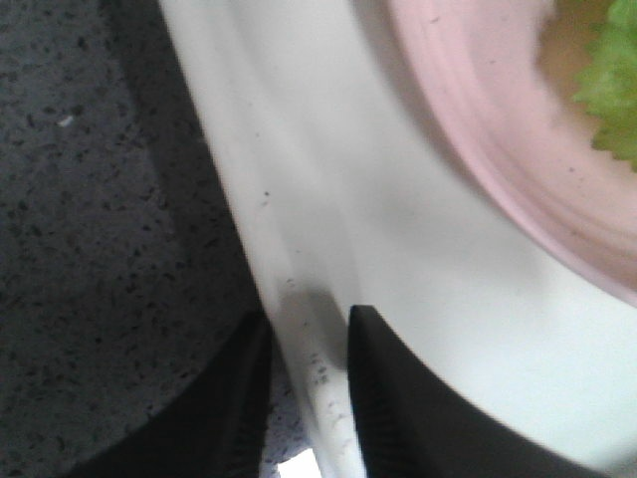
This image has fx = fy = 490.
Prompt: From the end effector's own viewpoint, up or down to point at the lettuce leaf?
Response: up

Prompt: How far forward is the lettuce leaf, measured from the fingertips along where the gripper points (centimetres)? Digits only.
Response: 2.2

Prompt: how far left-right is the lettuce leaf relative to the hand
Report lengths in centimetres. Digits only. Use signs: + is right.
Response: 7.3

